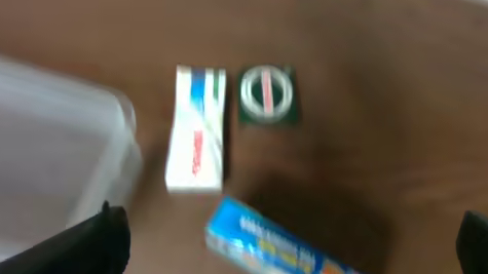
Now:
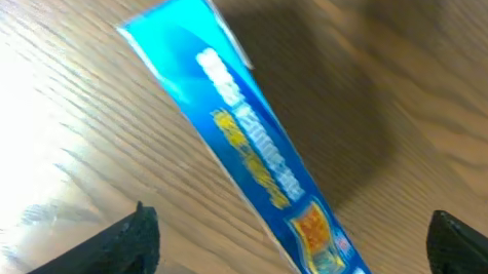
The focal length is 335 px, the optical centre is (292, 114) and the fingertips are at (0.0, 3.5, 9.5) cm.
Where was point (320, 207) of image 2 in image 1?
[330, 262]
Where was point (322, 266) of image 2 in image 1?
out of view
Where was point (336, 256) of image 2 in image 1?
out of view
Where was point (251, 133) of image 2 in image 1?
[276, 242]
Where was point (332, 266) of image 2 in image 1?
out of view
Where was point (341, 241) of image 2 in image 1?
out of view
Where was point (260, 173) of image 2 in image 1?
[290, 259]
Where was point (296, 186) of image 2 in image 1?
[312, 256]
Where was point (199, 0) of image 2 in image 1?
[229, 203]
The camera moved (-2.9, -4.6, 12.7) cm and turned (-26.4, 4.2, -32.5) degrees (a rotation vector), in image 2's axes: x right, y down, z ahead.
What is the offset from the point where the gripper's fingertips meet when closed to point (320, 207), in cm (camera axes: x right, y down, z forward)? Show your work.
Same point in image 1: (330, 262)
Lens distortion: small
Without the rotation = (330, 262) rotated by (26.4, -4.2, 32.5) degrees = (267, 97)
Shift in y = 97 - 207 = -110 px
Pixels from centre = 97 - 114 = -17 px
Depth = (focal length * move down - pixels from centre * move ahead) / shift = (335 * (-4.6) - (-17) * 12.7) / (-110) = (-1541 - (-215.9)) / (-110) = -1325.1 / (-110) = 12.0 cm
Right of the camera = (x - centre x) * depth / focal length = (320 - 292) * 12.0 / 335 = 1.0 cm
Down from the camera = (y - centre y) * depth / focal length = (207 - 114) * 12.0 / 335 = 3.3 cm
Offset = (right, down, depth) - fingertips = (1.0, 3.3, 12.0) - (0.0, 3.5, 9.5) = (1.0, -0.2, 2.5) cm
Between the fingers? no
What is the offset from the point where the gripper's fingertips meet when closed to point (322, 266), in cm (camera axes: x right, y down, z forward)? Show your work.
Same point in image 1: out of view, so can't triangulate
Estimated depth ≈ 12.7 cm
Right of the camera = (x - centre x) * depth / focal length = (322 - 292) * 12.7 / 335 = 1.1 cm
Down from the camera = (y - centre y) * depth / focal length = (266 - 114) * 12.7 / 335 = 5.8 cm
Offset = (right, down, depth) - fingertips = (1.1, 5.8, 12.7) - (0.0, 3.5, 9.5) = (1.1, 2.3, 3.2) cm
Between the fingers? no
